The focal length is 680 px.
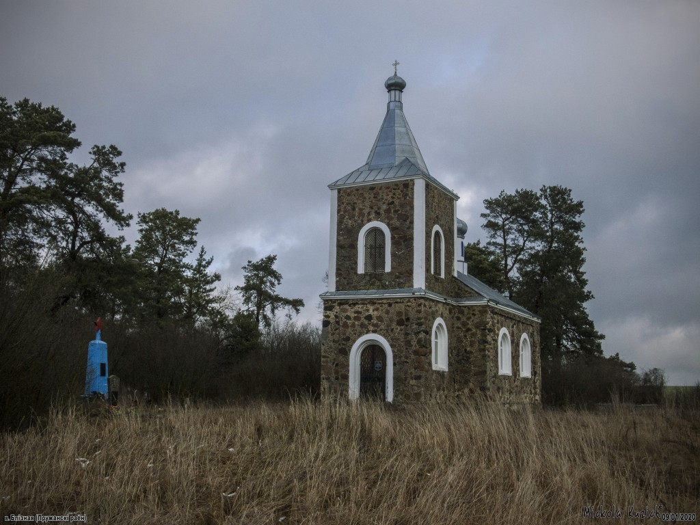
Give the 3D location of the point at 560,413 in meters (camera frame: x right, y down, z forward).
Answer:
(4.41, 3.16, 14.19)

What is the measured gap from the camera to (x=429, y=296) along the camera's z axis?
19.6 meters

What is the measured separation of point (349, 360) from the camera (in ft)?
66.1

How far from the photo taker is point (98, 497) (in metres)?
7.48

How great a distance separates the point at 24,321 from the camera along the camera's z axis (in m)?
9.64

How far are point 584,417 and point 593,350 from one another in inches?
1110

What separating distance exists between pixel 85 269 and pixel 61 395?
17033 millimetres

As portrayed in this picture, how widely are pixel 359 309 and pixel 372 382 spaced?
2195 millimetres

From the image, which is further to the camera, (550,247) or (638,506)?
(550,247)

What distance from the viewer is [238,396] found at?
24672mm

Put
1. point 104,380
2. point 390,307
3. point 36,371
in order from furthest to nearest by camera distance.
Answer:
point 390,307
point 104,380
point 36,371

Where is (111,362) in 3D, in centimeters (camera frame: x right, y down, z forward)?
(-777, 326, 2198)

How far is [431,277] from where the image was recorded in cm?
2072

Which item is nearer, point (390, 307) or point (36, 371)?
point (36, 371)

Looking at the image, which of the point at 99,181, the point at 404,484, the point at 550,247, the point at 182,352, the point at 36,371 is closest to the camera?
the point at 404,484

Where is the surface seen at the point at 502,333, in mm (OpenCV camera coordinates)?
(5238, 2449, 23172)

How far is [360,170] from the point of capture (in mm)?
22031

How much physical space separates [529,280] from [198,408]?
29.6 m

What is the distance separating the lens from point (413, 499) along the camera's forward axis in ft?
26.3

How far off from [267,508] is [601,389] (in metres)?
30.1

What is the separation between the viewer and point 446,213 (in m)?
22.5

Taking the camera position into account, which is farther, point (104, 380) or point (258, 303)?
point (258, 303)

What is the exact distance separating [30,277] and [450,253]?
48.9 feet
